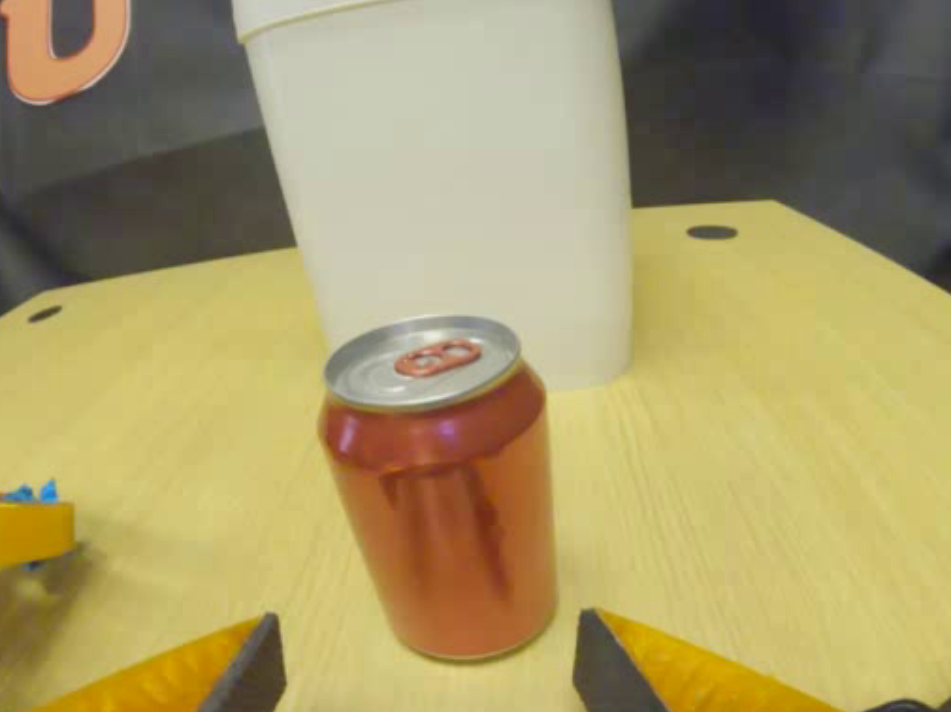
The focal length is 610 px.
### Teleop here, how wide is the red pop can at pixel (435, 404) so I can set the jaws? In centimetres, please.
5.8

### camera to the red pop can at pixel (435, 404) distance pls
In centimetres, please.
14.7

